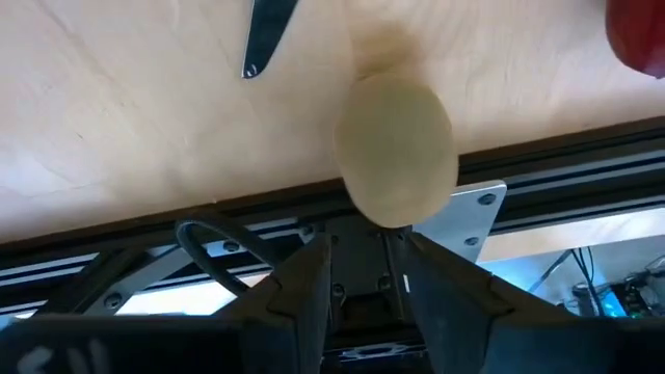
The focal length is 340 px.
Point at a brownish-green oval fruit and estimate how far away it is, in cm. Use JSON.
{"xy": [396, 155], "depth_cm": 11.6}
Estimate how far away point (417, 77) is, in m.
0.136
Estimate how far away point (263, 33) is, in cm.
11.5
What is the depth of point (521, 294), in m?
0.065
